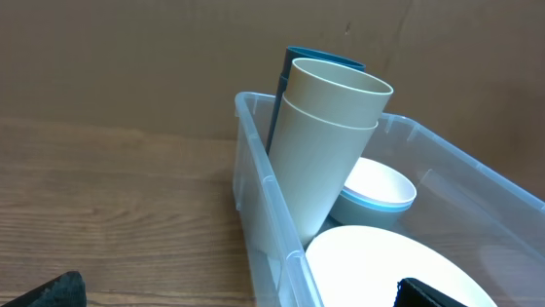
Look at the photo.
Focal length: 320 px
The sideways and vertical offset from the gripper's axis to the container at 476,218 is 26.4 cm to the right and 12.6 cm down.
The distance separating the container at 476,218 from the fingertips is 37.0 cm.
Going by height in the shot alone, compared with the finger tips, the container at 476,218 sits higher.
